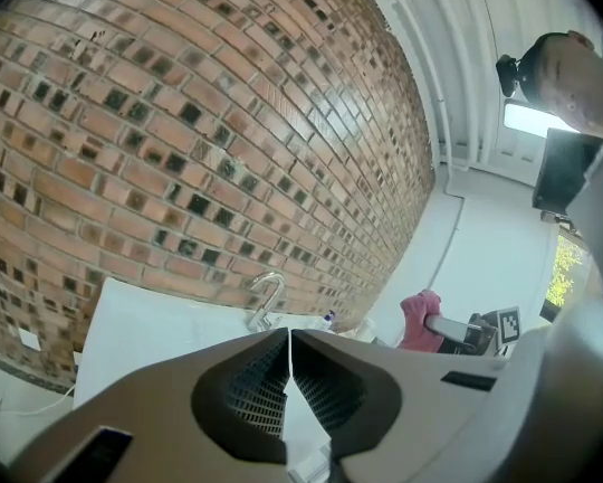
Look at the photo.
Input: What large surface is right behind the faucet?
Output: A brick wall
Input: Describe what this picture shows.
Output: A wide-angle view past a gripper's two dark ribbed fingers shows a white counter with a curved metal faucet in front of a brick wall, with a pinkish-red cloth and part of a person's head on the right.
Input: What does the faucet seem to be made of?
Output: Shiny metal, likely chrome
Input: Guess how far the curved chrome faucet located at [260, 316] is from the lens. [cm]
Output: About 58.2 centimetres from the camera.
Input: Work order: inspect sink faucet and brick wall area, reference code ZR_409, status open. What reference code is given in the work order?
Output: ZR_409
